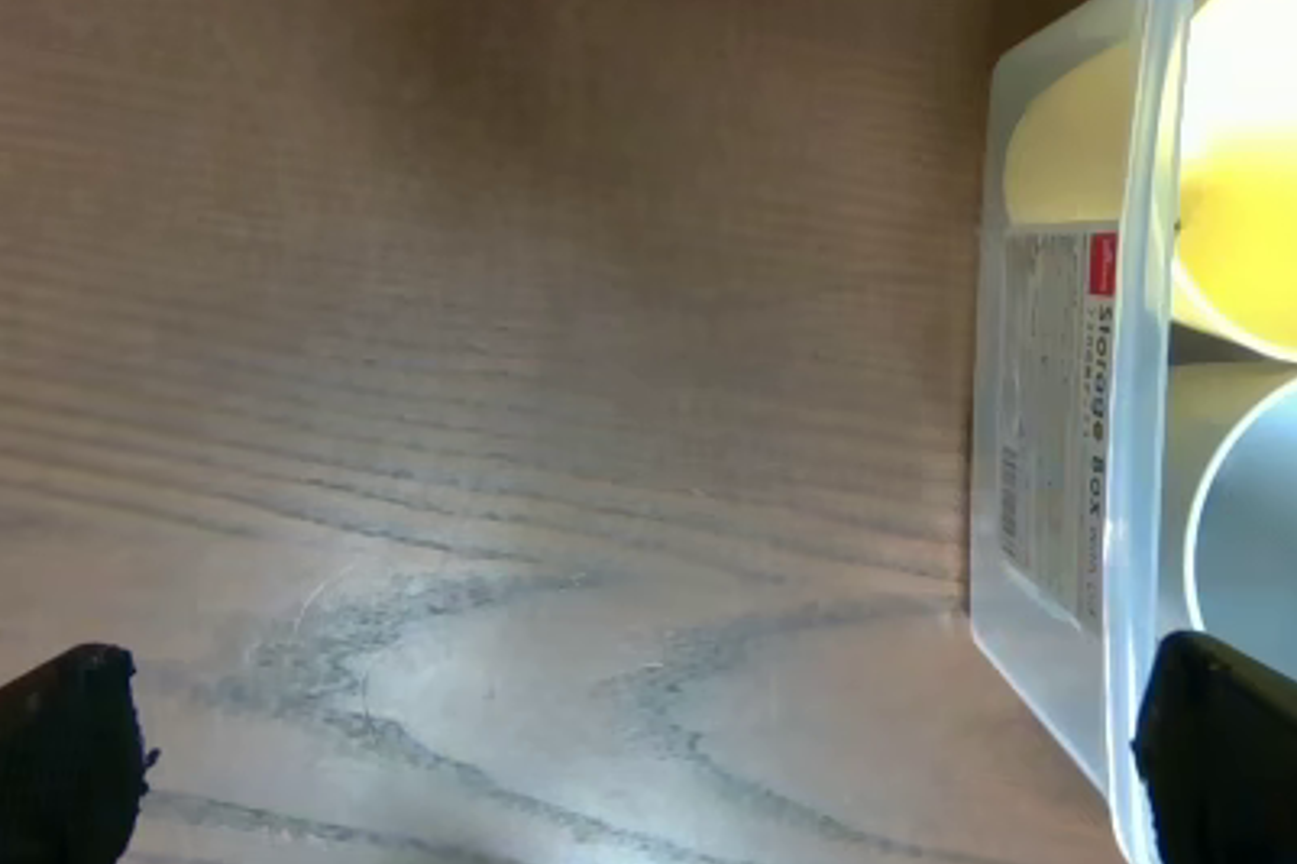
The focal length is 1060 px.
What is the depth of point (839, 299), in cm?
27.6
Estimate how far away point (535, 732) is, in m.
0.28
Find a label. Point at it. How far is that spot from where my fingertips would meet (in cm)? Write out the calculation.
Where the fingertips would meet: pixel (609, 695), depth ≈ 9.5 cm
Label: pixel (1052, 318), depth ≈ 22.5 cm
Ahead = object depth - fingertip depth = 22.5 - 9.5 = 13.0 cm
Right of the fingertips ≈ 9.4 cm
Down from the fingertips ≈ -3.5 cm
Total distance = sqrt(ahead^2 + right^2 + down^2) = sqrt(13.0^2 + 9.4^2 + (-3.5)^2) = 16.4 cm
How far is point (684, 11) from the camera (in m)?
0.27
